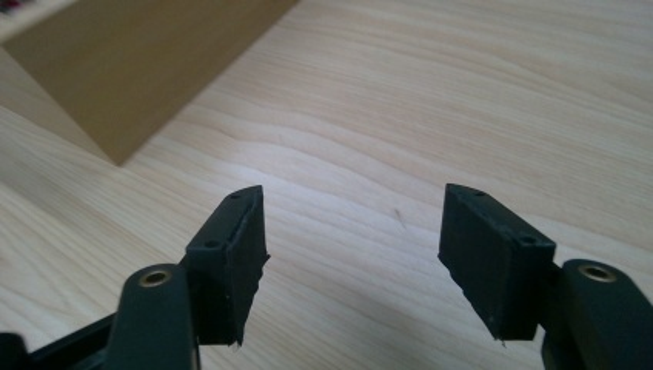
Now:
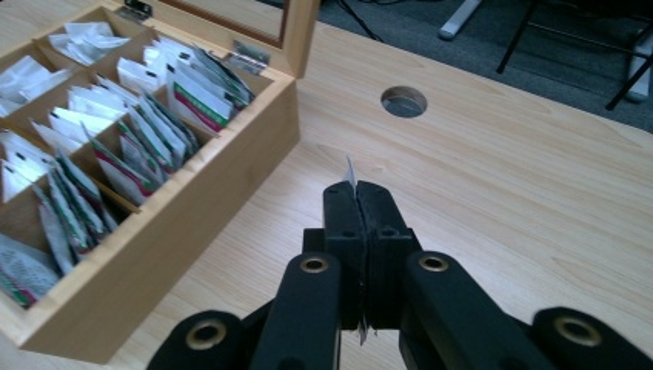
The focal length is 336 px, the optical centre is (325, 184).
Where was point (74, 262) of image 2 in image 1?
out of view
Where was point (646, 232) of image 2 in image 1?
out of view
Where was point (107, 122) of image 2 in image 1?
out of view
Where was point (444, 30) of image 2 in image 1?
out of view
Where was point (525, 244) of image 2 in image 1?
[618, 30]
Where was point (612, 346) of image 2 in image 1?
on the gripper
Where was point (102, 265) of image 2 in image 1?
out of view
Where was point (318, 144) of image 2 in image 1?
out of view
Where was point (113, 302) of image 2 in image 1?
[123, 64]
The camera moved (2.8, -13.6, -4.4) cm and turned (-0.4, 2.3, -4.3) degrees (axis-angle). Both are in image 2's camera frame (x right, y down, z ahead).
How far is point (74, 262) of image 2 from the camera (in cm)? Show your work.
Match in image 1: out of view, so can't triangulate
Depth by eye ≈ 18.7 cm
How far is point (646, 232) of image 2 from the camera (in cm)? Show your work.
Match in image 1: out of view, so can't triangulate
Depth by eye ≈ 27.5 cm
